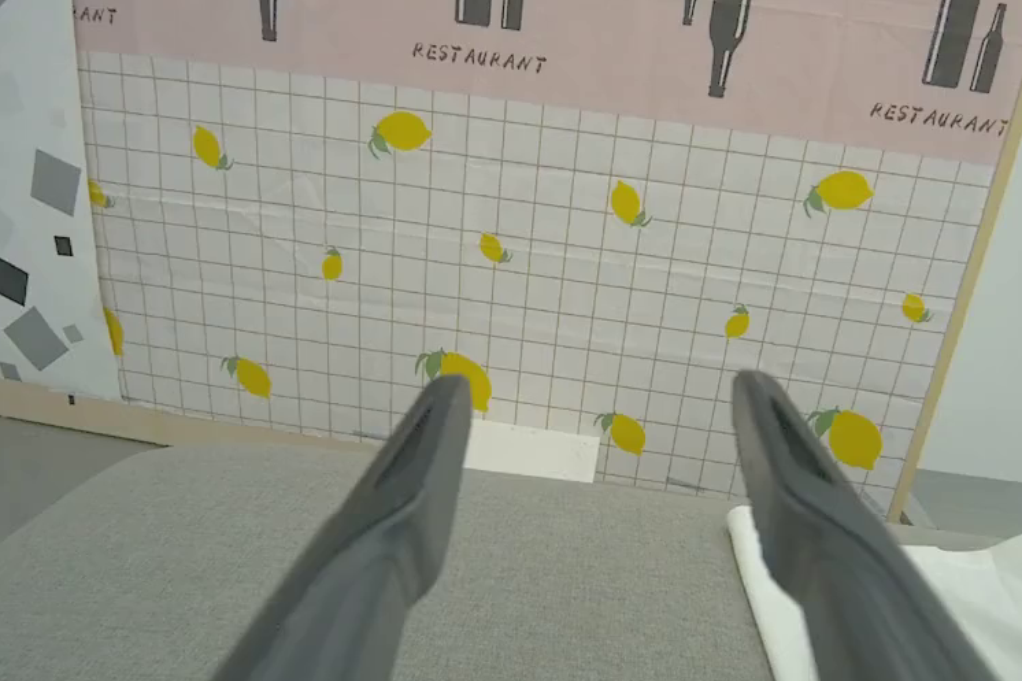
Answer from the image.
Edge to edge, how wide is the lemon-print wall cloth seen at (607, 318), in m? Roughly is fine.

approx. 0.47 m

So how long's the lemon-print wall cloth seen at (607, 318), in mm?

approx. 1274 mm

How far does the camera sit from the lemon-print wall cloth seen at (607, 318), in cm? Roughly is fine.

approx. 100 cm

